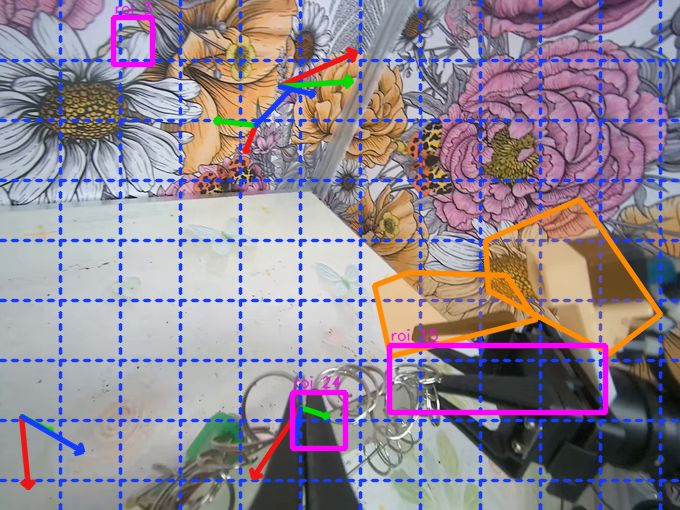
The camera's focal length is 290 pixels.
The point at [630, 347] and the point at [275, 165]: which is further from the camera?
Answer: The point at [275, 165]
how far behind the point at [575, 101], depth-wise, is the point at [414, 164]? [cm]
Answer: Approx. 17.4cm
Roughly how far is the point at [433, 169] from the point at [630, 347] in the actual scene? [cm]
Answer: Approx. 53.5cm
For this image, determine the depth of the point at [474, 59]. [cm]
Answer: Approx. 59.4cm
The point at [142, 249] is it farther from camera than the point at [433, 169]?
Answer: No
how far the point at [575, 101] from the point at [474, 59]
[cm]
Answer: Approx. 18.9cm
